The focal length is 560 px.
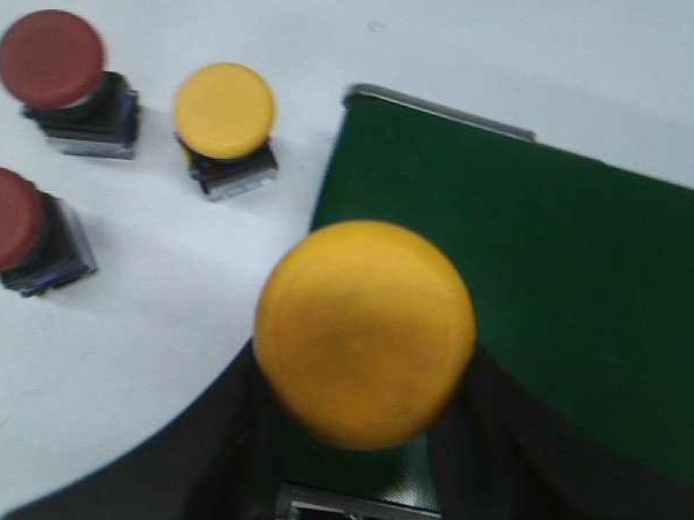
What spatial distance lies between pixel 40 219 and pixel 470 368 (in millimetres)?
170

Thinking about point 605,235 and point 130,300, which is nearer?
point 605,235

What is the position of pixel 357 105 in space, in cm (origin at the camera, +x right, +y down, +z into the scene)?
(0.4, -6.3, 22.7)

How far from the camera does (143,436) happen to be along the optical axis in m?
0.261

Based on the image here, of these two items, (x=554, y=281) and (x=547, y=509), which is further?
(x=554, y=281)

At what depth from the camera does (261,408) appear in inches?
3.79

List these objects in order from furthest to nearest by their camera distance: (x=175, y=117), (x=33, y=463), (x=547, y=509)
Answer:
(x=33, y=463), (x=175, y=117), (x=547, y=509)

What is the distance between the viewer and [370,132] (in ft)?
0.736

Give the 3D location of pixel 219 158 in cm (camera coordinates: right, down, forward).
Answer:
(-4.9, -3.9, 21.5)

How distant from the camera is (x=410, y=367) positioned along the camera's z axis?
9.7 centimetres

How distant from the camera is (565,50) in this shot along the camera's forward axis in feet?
1.059

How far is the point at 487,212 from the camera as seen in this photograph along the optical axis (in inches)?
8.91

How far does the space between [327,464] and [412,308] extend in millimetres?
124

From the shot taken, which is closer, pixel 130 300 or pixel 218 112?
pixel 218 112

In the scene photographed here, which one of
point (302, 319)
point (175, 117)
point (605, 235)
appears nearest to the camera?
point (302, 319)

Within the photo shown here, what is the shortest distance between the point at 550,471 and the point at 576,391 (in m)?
0.163

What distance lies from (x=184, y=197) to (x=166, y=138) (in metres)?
0.032

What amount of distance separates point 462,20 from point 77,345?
26.3cm

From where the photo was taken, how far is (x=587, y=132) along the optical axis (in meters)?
0.316

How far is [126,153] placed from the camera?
26.8 cm

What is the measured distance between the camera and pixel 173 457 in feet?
0.242

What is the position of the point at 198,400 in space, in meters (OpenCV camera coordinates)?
(-0.024, 0.022, 0.091)

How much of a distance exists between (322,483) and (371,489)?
1.7 centimetres
